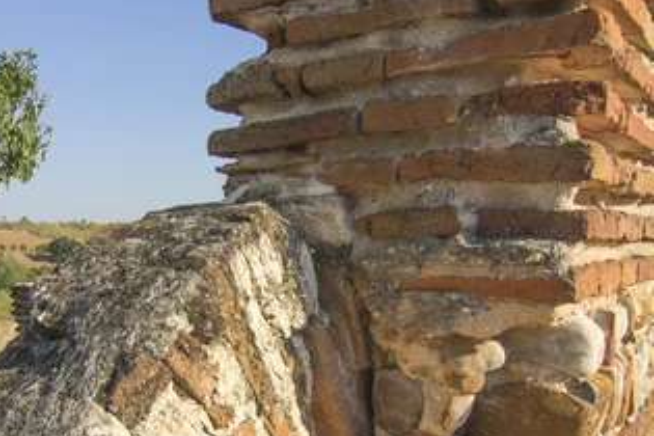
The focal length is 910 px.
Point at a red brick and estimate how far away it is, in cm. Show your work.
Position in the image: (509, 165)
Edge pixels: (399, 167), (609, 162)
Size in pixels = √((609 - 399)² + (167 - 162)²) = 210 px
True size ≈ 25.9 cm
Depth = focal length × true size / size in pixels = 910 × 25.9 / 210 = 112.2 cm
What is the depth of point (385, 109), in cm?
117.9
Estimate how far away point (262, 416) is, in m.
1.123
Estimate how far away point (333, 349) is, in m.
1.201
